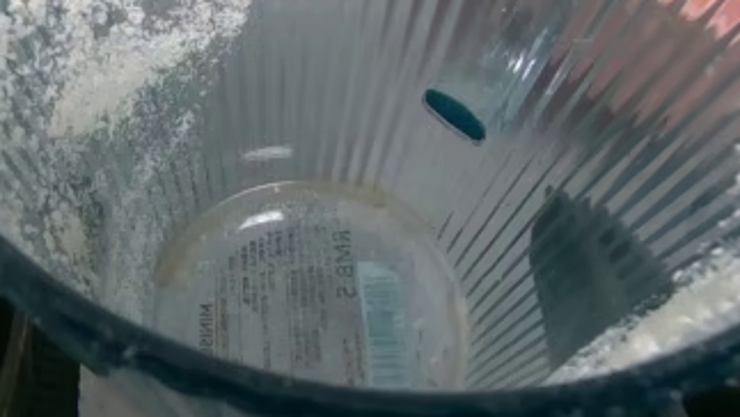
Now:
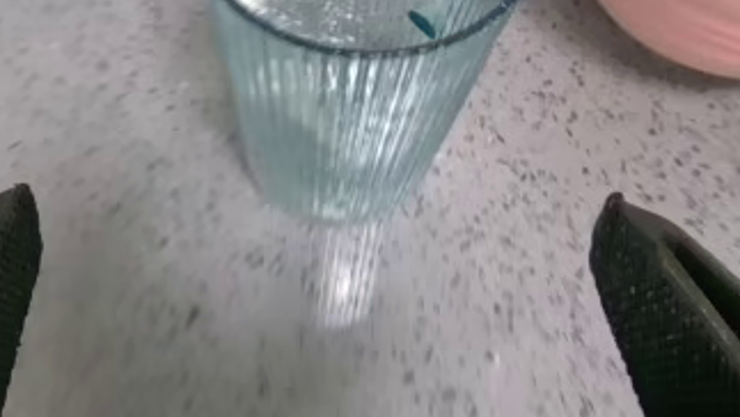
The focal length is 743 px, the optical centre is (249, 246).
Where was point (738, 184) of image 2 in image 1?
out of view
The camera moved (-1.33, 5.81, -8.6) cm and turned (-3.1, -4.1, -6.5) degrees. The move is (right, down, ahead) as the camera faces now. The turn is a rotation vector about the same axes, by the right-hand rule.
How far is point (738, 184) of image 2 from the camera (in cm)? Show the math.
Match in image 1: out of view, so can't triangulate
Depth by eye ≈ 26.6 cm
